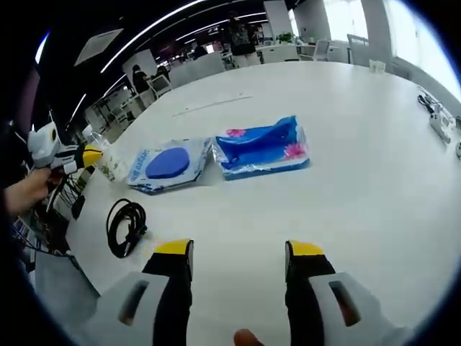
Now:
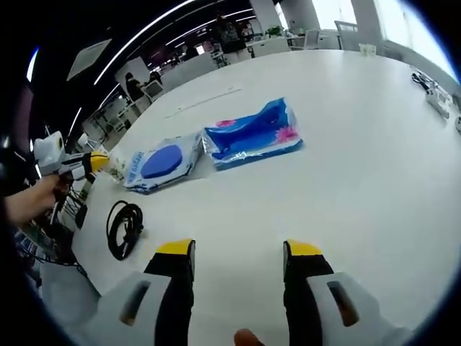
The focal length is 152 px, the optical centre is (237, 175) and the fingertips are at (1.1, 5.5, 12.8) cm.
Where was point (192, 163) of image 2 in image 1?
[201, 170]
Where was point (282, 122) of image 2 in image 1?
[291, 138]
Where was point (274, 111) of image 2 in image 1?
[285, 127]
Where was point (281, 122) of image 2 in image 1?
[290, 138]
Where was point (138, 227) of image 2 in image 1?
[142, 228]
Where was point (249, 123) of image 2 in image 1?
[260, 137]
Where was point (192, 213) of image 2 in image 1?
[198, 219]
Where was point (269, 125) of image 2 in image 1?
[278, 140]
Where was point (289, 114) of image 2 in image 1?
[299, 132]
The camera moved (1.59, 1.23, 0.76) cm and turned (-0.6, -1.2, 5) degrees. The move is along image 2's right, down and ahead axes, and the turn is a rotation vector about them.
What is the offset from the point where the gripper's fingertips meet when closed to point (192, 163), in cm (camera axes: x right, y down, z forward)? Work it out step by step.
In image 1: (201, 170)
Lens distortion: small
With the camera's turn undone = (201, 170) rotated by (0.6, 1.2, -5) degrees = (204, 171)
Shift in x = 204 - 192 = 12 px
Pixels from centre = 204 - 237 = -33 px
Depth = (focal length * move right - pixels from centre * move ahead) / shift = (152 * 1.59 - (-33) * 0.76) / 12 = (241.68 - (-25.08)) / 12 = 266.76 / 12 = 22.2 cm
Right of the camera = (x - centre x) * depth / focal length = (192 - 237) * 22.2 / 152 = -6.6 cm
Down from the camera = (y - centre y) * depth / focal length = (163 - 175) * 22.2 / 152 = -1.8 cm
Offset = (right, down, depth) - fingertips = (-6.6, -1.8, 22.2) - (1.1, 5.5, 12.8) = (-7.7, -7.3, 9.4) cm
Between the fingers? no
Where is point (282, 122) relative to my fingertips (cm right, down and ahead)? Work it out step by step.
In image 1: (291, 138)
Lens distortion: small
With the camera's turn undone = (291, 138) rotated by (0.6, 1.2, -5) degrees = (291, 131)
Shift in x = 291 - 282 = 9 px, too small to triangulate
Depth ~ 20.8 cm
Right of the camera ~ 6.7 cm
Down from the camera ~ -7.9 cm
Offset = (right, down, depth) - fingertips = (6.7, -7.9, 20.8) - (1.1, 5.5, 12.8) = (5.6, -13.4, 8.0) cm
Between the fingers? no
